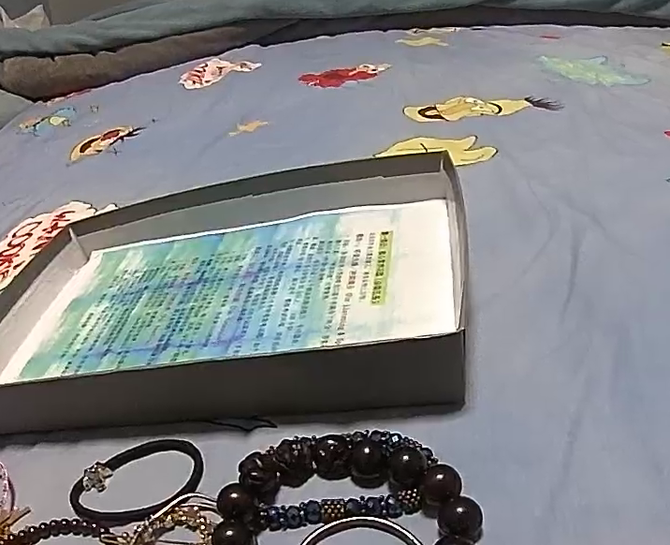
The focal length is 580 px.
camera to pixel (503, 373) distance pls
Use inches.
About 9.1 in.
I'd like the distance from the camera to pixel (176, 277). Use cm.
About 36.9 cm.
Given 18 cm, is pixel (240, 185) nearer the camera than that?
No.
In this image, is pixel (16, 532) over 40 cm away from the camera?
No.
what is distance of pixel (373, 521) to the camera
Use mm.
About 180 mm.
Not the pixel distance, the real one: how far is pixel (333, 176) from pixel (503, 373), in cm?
About 19.7 cm.
